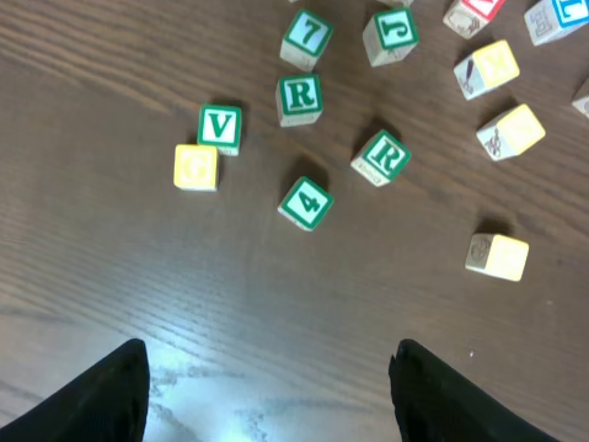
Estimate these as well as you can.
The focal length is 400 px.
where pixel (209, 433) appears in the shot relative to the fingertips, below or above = below
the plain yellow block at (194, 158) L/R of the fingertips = left
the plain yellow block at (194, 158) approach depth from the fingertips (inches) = 8.3
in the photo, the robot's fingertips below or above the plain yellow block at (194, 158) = below
